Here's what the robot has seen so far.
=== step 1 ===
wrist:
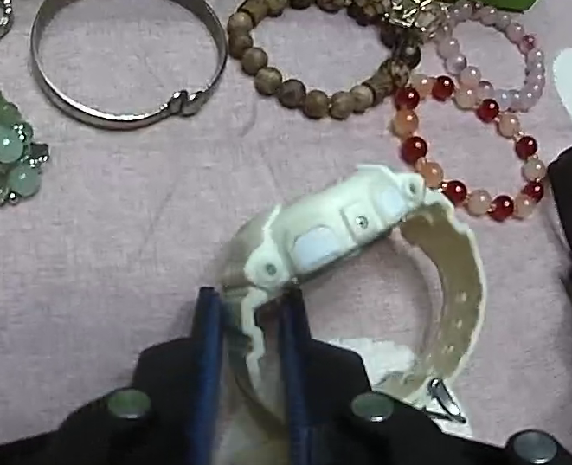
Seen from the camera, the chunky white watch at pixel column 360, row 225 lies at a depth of 0.109 meters.
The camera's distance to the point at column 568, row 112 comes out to 0.203 meters.
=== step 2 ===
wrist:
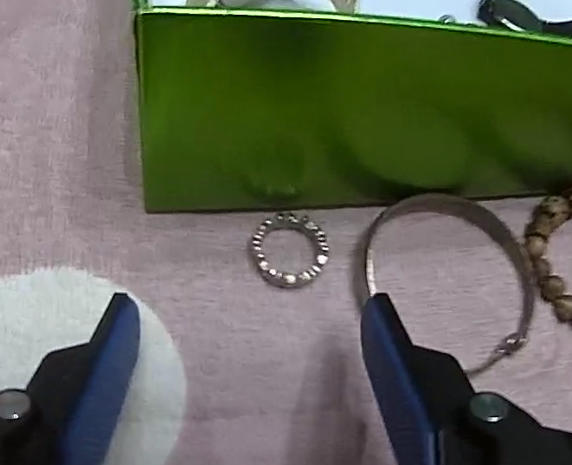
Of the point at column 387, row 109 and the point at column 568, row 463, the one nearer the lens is the point at column 568, row 463.
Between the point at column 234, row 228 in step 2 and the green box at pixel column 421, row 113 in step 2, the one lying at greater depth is the point at column 234, row 228 in step 2.
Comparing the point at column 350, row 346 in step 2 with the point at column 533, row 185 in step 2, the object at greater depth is the point at column 533, row 185 in step 2.
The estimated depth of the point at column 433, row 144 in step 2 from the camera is 0.141 meters.
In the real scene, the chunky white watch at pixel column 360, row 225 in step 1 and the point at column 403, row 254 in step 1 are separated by 0.048 meters, point to point.
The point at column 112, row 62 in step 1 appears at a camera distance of 0.147 meters.
